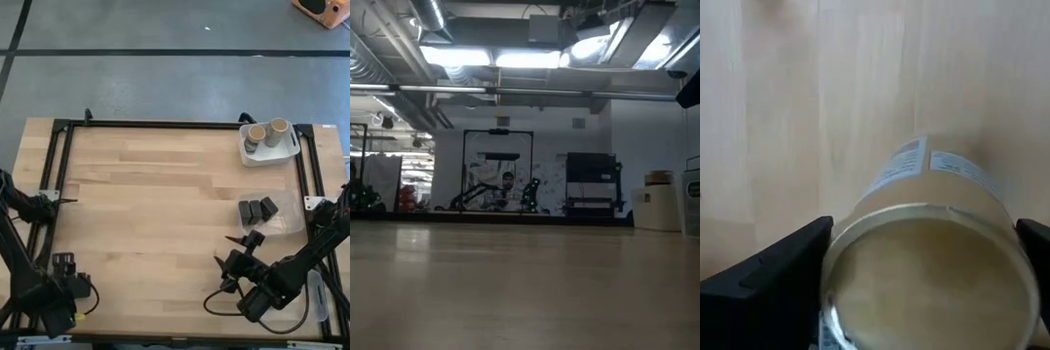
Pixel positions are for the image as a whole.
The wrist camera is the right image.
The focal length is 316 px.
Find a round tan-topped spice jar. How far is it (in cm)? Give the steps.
Position in the image: (929, 272)
Endpoints: (831, 243), (1020, 243)
Size in the image = 1020 - 831 = 189 px
Real size ≈ 4.7 cm
Distance = focal length × real size / size in the image = 316 × 4.7 / 189 = 7.9 cm
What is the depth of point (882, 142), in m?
0.183
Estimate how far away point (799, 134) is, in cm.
19.0
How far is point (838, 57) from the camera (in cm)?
17.2
